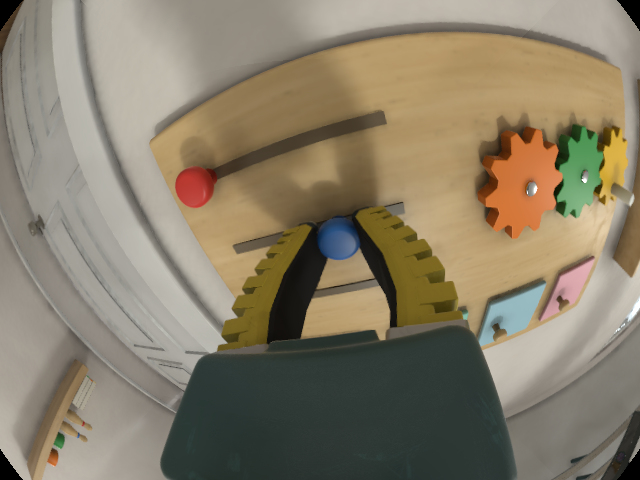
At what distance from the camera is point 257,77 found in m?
0.11

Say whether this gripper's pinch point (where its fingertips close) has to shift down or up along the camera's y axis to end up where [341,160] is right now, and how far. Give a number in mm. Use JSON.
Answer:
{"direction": "up", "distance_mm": 48}

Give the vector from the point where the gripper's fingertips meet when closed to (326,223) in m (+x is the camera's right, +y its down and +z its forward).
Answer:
(-0.008, -0.009, -0.007)

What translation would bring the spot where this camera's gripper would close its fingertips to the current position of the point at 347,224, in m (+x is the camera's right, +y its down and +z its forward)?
(0.004, -0.008, -0.011)

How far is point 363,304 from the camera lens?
0.649 ft

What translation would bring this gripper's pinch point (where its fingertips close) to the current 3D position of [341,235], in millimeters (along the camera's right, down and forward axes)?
(0, -2, -11)

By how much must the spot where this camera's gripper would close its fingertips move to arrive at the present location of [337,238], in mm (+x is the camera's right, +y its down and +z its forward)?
(-2, 0, -9)

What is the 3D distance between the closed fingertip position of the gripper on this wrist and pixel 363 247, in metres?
0.02

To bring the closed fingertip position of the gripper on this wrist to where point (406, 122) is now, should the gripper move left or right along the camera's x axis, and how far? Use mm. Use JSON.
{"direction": "right", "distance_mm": 39}

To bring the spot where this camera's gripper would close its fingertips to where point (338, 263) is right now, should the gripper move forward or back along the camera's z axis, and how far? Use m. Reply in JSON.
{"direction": "forward", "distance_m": 0.035}

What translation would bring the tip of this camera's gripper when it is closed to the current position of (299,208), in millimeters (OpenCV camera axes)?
(-25, -21, 13)

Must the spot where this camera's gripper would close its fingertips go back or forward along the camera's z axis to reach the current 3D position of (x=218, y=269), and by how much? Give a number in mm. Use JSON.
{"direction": "forward", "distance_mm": 49}

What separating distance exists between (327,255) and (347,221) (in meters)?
0.02

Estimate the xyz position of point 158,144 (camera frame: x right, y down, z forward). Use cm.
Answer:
(-12.0, -7.1, 13.1)

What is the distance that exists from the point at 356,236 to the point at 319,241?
0.071 feet

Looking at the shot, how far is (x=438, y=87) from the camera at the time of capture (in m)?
0.10

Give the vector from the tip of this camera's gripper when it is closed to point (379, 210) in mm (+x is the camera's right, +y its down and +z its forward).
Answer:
(21, -16, -18)

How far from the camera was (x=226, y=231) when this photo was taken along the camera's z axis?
16.7cm

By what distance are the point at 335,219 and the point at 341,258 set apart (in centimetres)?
2.4

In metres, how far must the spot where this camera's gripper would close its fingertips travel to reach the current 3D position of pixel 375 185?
0.04
